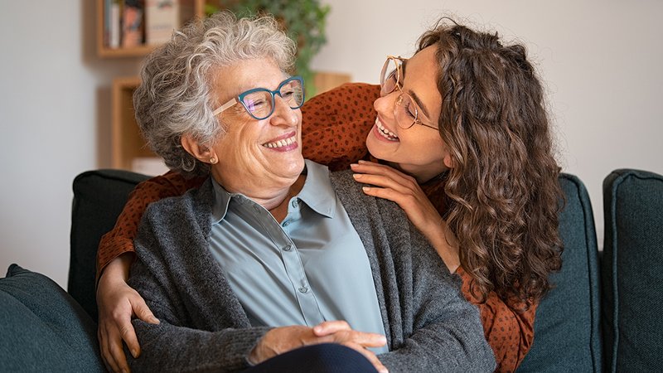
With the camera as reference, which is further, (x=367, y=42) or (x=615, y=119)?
(x=367, y=42)

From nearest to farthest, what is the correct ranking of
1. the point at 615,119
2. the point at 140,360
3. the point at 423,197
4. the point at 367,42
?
the point at 140,360, the point at 423,197, the point at 615,119, the point at 367,42

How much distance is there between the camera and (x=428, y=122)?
1.68m

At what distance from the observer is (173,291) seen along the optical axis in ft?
5.28

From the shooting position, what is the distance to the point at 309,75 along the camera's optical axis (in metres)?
3.38

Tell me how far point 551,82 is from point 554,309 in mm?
1334

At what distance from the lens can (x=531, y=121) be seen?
65.8 inches

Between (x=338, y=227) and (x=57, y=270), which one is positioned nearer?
(x=338, y=227)

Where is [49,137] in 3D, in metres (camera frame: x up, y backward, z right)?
(0.25, -3.70, -1.45)

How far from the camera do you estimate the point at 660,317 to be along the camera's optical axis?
69.2 inches

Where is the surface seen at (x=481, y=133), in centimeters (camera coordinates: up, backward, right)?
(12, -160, 33)

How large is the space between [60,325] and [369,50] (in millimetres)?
2275

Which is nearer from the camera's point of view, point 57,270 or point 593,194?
point 593,194

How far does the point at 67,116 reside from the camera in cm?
386

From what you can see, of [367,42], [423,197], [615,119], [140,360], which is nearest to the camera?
[140,360]

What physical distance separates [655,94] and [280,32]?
5.20 feet

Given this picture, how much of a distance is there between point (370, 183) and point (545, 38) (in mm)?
1497

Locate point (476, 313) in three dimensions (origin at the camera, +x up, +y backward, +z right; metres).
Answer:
(-0.29, -1.63, 0.33)

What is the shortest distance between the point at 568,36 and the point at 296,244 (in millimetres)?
1725

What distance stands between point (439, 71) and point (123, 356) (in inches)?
37.0

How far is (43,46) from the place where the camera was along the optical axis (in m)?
3.67

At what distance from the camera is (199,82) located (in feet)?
5.51

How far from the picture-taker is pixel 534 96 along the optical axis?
5.55 ft
